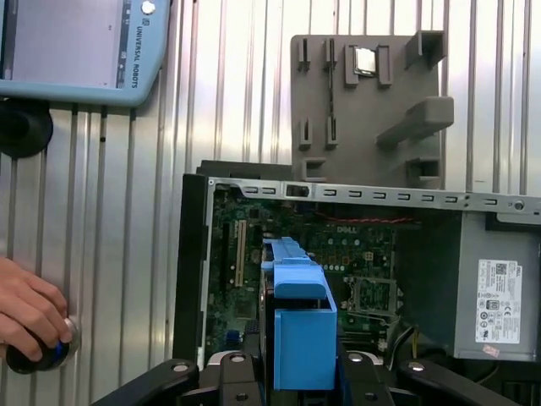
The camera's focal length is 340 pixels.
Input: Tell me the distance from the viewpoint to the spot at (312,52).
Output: 46.4 centimetres
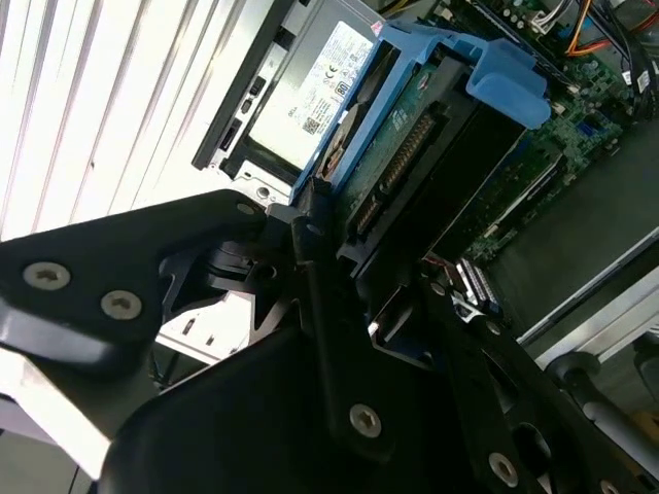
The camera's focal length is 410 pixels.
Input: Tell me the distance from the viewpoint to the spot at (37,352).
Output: 6.3 centimetres
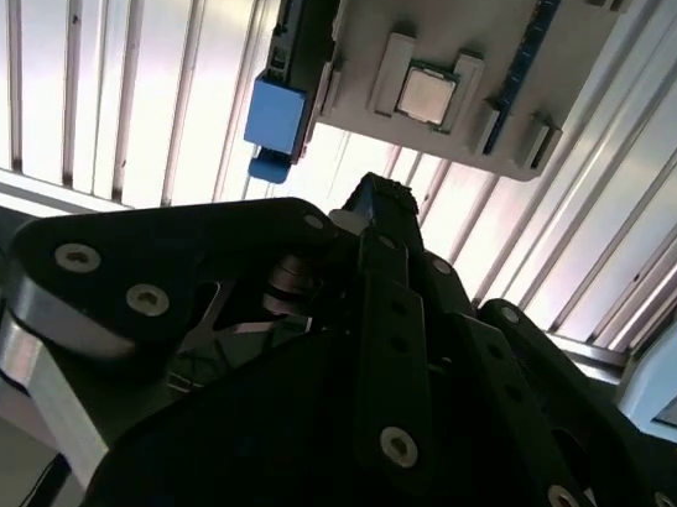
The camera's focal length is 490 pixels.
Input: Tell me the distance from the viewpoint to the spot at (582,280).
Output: 41.9 centimetres
